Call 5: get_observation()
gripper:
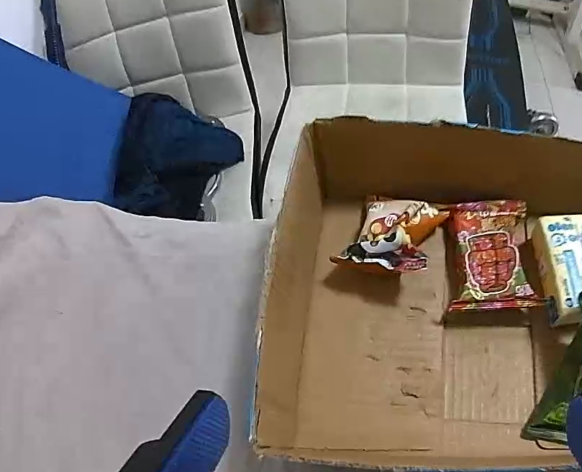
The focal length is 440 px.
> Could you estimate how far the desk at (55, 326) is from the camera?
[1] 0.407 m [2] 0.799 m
1
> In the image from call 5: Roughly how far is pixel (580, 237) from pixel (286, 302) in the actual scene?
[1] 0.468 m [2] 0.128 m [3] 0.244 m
3
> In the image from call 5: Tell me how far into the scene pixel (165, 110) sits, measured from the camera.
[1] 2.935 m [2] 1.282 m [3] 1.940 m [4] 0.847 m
4
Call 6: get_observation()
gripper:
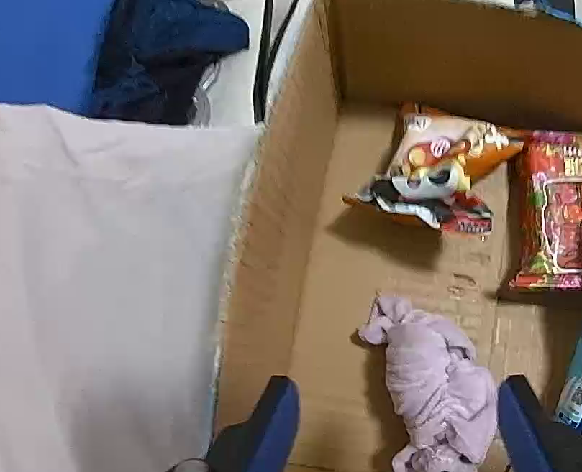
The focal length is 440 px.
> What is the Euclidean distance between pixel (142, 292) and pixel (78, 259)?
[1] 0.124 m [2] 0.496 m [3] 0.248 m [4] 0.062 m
4
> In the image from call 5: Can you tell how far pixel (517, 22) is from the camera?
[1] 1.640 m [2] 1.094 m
1
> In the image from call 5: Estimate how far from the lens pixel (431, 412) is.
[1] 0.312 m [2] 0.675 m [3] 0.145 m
1
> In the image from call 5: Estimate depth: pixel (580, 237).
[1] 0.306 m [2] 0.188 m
1
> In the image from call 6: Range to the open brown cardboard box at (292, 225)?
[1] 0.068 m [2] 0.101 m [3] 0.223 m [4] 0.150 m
3
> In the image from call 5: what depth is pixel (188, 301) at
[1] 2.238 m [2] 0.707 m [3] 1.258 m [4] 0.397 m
4
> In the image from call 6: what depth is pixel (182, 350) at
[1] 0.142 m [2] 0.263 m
2
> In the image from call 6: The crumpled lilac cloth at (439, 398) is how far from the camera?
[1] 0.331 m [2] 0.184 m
2
